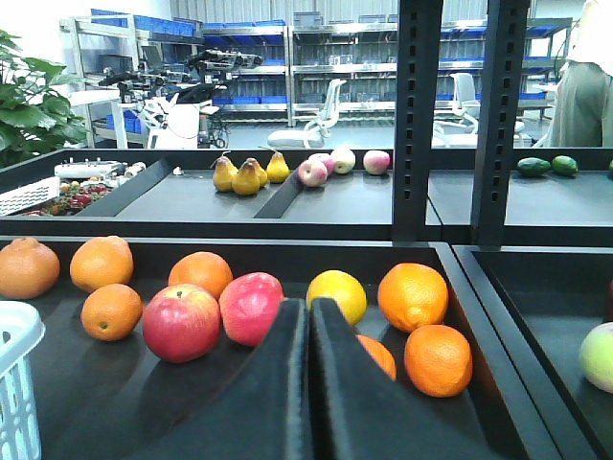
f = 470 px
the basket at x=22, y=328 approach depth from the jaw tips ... 9 inches.
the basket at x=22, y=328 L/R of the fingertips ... Left.
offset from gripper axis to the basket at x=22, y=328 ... 9 inches to the left and 6 inches down.
